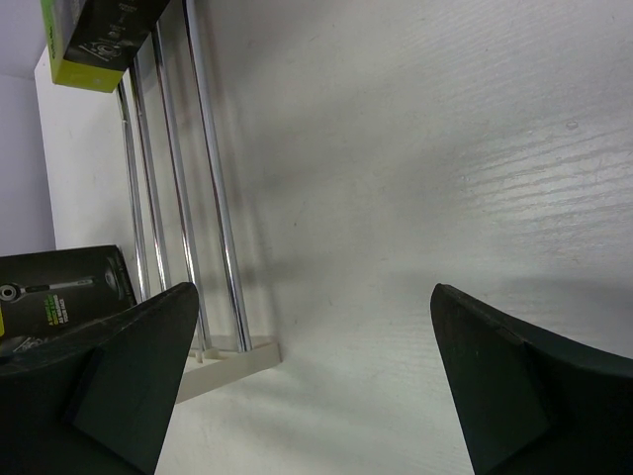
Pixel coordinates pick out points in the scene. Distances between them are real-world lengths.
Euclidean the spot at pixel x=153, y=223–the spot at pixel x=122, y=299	15.7 cm
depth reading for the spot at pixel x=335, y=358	25.0 cm
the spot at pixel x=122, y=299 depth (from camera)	47.7 cm
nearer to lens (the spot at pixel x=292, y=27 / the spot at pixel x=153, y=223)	The spot at pixel x=292, y=27
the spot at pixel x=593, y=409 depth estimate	6.3 cm
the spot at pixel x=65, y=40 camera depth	33.5 cm
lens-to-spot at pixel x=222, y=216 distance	28.5 cm
